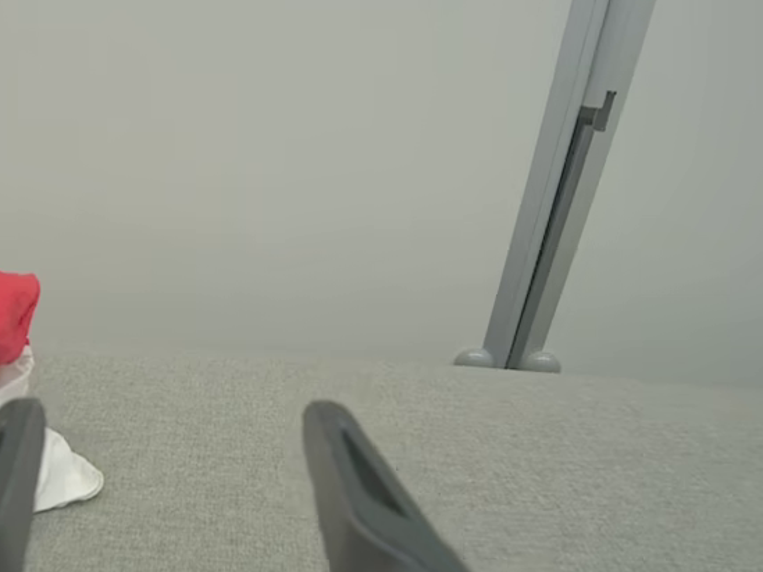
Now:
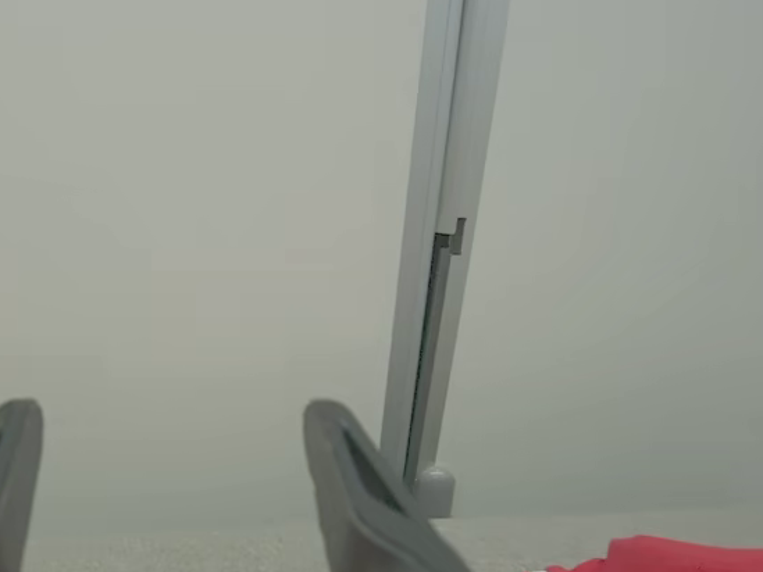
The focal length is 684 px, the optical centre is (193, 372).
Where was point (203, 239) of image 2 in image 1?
[340, 94]
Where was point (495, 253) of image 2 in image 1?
[641, 132]
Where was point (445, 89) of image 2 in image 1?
out of view
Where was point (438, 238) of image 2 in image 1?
[583, 112]
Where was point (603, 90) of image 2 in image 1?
out of view
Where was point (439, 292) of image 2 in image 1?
[575, 170]
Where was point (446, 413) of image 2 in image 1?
[563, 297]
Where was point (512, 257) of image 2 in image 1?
[659, 138]
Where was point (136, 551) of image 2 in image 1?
[258, 358]
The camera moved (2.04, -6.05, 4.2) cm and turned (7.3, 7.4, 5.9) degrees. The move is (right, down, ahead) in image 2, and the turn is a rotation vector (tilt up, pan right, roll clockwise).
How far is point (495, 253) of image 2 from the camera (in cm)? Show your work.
Same point in image 1: (641, 132)
Lens distortion: too large to triangulate
Depth ≈ 63.5 cm
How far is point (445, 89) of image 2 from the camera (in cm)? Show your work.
Same point in image 1: out of view, so can't triangulate
Depth ≈ 58.0 cm
